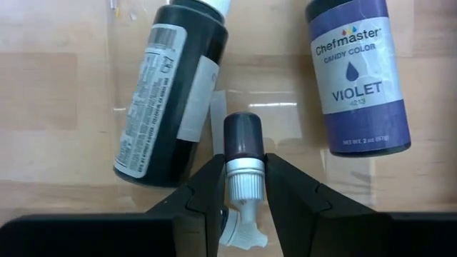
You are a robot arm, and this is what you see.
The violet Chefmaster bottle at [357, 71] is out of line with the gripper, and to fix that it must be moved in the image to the left.
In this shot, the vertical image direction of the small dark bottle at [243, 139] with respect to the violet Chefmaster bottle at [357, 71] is down.
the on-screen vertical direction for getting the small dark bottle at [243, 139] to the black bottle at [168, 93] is up
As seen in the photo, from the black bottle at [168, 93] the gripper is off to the right.
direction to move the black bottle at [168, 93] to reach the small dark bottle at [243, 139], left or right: right
